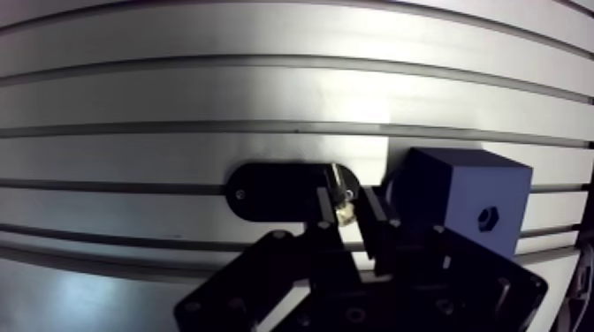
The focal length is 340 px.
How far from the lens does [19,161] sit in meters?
0.253

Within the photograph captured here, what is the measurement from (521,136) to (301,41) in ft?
0.752

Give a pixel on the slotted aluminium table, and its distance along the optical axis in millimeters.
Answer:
(177, 96), 247 millimeters

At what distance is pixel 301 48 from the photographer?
241 mm

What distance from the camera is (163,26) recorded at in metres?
0.233

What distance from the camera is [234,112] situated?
252mm

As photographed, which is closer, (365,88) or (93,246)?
(365,88)

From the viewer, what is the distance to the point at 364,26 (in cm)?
23.9

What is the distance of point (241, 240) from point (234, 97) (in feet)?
0.381

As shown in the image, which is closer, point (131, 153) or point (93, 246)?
point (131, 153)

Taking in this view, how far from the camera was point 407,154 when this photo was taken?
0.266 metres

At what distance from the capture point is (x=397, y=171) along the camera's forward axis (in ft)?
0.865

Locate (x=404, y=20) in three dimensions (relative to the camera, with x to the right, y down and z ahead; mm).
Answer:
(95, -118, 238)

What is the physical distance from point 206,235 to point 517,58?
12.69 inches

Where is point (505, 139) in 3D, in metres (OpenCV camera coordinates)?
(0.210, -0.029, 0.272)

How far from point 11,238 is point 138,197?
0.181 m

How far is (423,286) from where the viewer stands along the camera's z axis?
9.1 cm

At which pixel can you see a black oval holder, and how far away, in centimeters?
[274, 189], 25.4 centimeters
